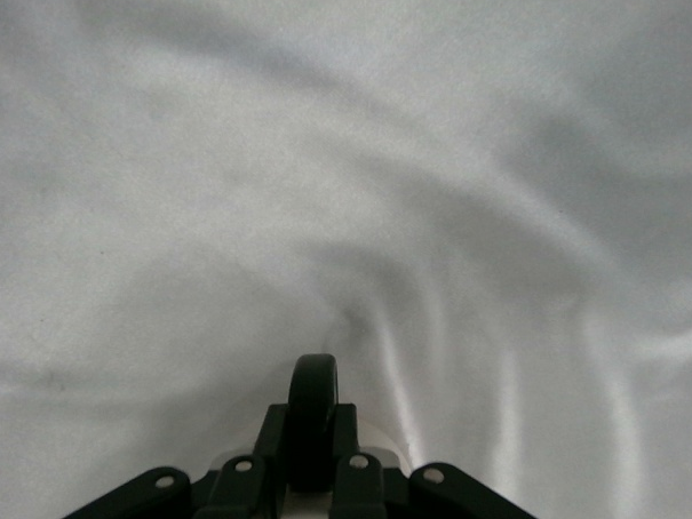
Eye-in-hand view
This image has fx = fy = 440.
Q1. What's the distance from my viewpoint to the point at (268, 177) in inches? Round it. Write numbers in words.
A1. Eight inches.

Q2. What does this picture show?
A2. A black gripper with round metal fasteners reaches in from the bottom edge over a wrinkled, silvery-grey cloth.

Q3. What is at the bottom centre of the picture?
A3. A black robotic gripper

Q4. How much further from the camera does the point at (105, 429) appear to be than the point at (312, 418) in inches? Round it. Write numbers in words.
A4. Three inches.

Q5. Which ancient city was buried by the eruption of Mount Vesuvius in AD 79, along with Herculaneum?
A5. Pompeii

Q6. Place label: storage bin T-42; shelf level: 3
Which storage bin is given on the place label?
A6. The storage bin is T-42.

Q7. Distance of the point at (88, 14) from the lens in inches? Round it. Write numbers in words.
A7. Seven inches.

